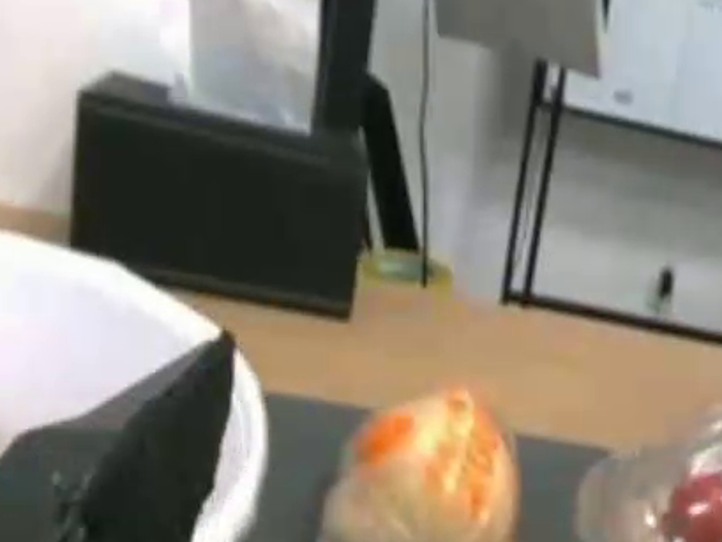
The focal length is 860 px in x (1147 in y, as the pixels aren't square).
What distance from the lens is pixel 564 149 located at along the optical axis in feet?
10.181

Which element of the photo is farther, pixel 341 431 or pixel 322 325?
pixel 322 325

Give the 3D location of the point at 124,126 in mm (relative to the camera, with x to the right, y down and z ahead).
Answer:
(-151, -69, 603)

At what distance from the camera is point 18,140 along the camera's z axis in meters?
0.729

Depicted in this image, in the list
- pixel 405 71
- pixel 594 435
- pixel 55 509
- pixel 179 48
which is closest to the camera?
pixel 55 509

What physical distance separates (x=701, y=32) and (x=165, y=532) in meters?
3.096

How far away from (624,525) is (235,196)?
0.386 m

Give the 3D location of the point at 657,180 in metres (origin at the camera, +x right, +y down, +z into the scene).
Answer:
(1.116, -0.257, 3.152)

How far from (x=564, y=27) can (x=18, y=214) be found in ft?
4.397

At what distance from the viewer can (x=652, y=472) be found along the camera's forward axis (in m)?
0.302

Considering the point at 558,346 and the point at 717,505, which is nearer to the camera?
the point at 717,505

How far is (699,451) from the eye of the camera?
301 millimetres

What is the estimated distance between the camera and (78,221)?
61.6 cm

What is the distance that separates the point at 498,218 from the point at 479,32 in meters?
1.154

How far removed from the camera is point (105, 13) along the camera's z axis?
2.358ft

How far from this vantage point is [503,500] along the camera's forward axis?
0.365 meters

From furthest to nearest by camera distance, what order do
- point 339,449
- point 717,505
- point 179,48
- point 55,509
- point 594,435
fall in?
point 179,48 → point 594,435 → point 339,449 → point 717,505 → point 55,509

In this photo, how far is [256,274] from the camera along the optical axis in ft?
2.069

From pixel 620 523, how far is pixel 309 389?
261 mm

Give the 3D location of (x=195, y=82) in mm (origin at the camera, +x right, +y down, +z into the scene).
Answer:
(-112, -97, 636)

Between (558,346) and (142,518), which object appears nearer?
(142,518)

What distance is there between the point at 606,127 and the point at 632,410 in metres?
2.648

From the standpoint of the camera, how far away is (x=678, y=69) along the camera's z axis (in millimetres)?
2910
